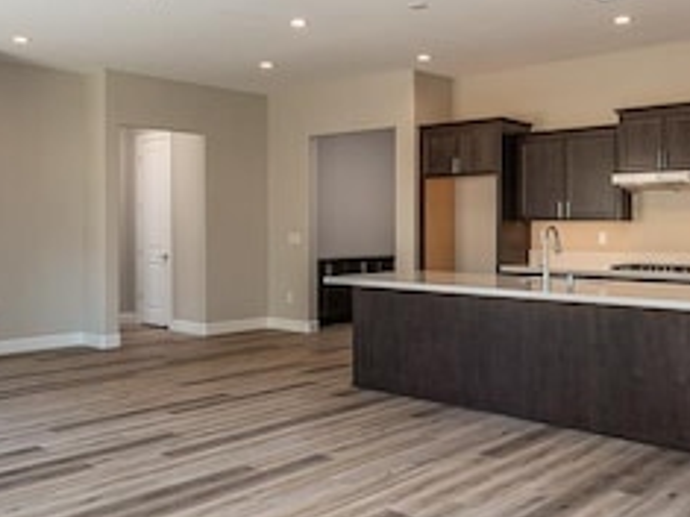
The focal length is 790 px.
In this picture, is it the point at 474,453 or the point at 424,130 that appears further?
the point at 424,130

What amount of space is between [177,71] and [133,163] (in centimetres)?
256

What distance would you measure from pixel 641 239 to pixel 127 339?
18.0ft

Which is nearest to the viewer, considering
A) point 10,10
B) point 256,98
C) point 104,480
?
point 104,480

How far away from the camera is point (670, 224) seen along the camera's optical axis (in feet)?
22.9

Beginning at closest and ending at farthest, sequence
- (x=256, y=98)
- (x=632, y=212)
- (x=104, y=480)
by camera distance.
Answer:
(x=104, y=480) → (x=632, y=212) → (x=256, y=98)

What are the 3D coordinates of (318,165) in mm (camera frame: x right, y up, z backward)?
(-311, 1117, -9661)

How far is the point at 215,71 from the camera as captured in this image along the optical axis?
834cm

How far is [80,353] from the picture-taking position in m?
7.88

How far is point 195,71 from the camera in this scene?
834 centimetres

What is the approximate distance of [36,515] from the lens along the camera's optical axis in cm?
342

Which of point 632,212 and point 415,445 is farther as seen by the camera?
point 632,212

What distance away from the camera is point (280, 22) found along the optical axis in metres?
6.31

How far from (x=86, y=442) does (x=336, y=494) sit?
172 cm

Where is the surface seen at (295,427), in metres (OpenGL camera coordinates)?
(-0.30, -1.04, -4.90)

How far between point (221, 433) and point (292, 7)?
313 cm

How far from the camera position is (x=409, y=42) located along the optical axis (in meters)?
7.00

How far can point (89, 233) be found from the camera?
8.33m

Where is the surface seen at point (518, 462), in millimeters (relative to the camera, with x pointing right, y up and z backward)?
(911, -1071, -4135)

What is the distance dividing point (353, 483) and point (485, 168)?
4.58 m

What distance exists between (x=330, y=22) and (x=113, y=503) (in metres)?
4.16

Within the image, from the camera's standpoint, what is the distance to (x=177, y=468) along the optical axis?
13.4 ft

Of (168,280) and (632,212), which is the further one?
(168,280)
